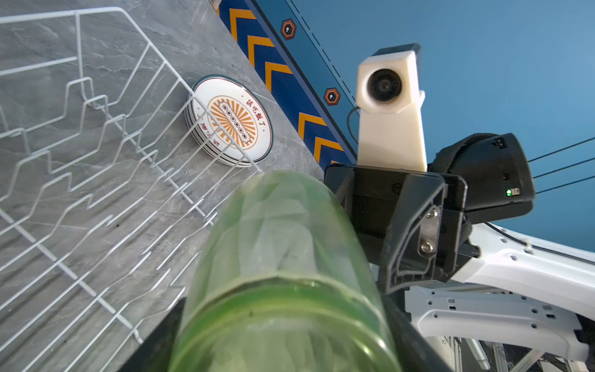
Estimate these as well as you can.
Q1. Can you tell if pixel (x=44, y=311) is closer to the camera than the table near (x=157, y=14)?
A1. yes

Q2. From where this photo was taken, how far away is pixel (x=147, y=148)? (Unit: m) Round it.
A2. approximately 0.35 m

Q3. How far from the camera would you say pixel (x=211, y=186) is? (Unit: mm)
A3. approximately 410 mm

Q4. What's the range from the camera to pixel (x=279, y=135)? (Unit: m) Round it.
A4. approximately 0.59 m

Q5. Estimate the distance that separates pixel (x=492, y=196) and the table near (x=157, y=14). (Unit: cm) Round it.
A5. approximately 61 cm

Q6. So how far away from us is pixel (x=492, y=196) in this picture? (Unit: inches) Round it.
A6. approximately 8 in

